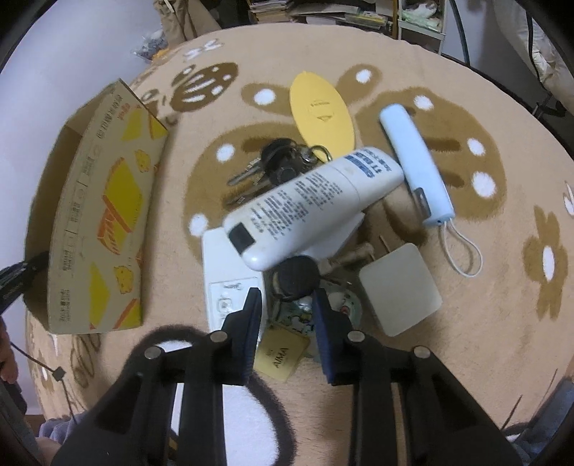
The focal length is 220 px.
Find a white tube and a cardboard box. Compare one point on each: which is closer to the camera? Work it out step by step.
White tube: pixel (276, 225), depth ≈ 11.8 cm
Cardboard box: pixel (108, 149), depth ≈ 14.3 cm
Comparison: 11.8 < 14.3
Closer: white tube
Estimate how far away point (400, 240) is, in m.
0.151
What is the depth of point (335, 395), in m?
0.131
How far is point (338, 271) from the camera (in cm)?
15.7
